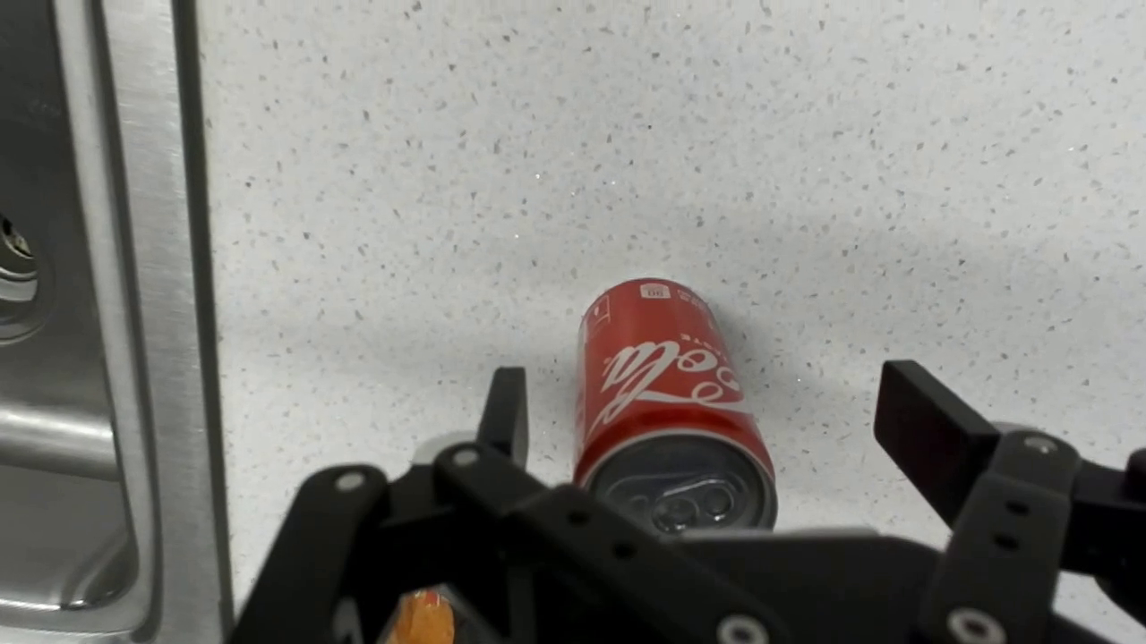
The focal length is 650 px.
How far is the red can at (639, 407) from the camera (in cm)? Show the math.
Physical size ~ 4.9 cm
Edges: (576, 412), (744, 400)
Apparent size = sqrt((744 - 576)**2 + (412 - 400)**2) = 168 px
Distance from the camera = focal length * physical size / apparent size = 650 * 4.9 / 168 = 19.0 cm
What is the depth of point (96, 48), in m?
0.226
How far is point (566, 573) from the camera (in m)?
0.085
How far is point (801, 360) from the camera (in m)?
0.273
